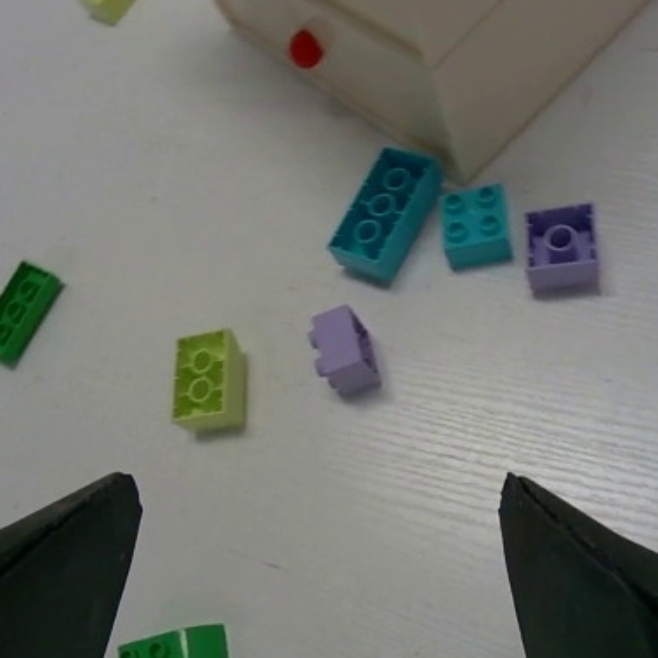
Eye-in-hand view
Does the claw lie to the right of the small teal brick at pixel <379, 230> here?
nope
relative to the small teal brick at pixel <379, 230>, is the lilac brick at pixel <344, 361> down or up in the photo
down
